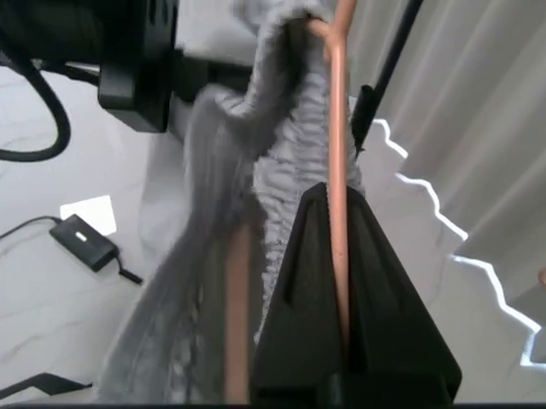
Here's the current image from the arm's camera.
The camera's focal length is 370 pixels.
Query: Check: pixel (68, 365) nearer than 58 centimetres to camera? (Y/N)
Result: N
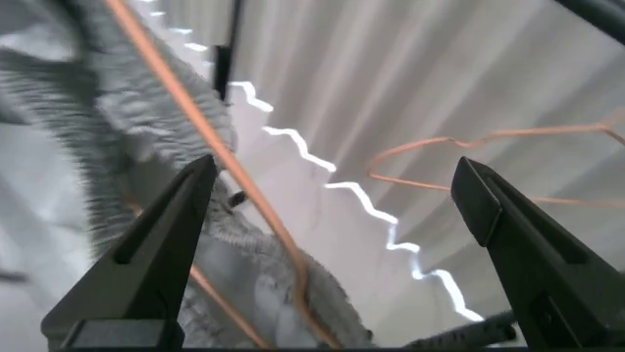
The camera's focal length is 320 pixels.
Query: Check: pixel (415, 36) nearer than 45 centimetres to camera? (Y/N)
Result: N
